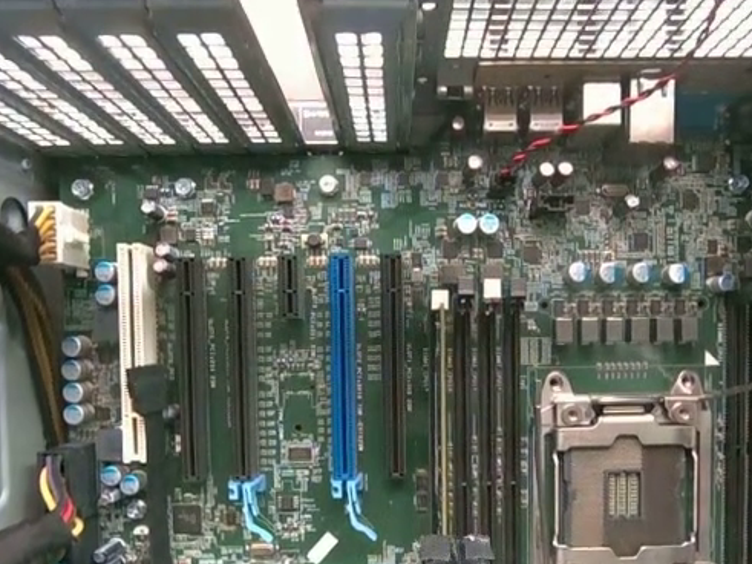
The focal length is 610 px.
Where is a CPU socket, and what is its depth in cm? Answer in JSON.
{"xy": [622, 463], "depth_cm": 25.3}
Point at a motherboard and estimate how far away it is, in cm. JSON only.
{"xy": [411, 348], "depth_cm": 25.2}
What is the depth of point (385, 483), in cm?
25.4
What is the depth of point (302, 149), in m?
0.245
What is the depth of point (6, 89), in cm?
18.2
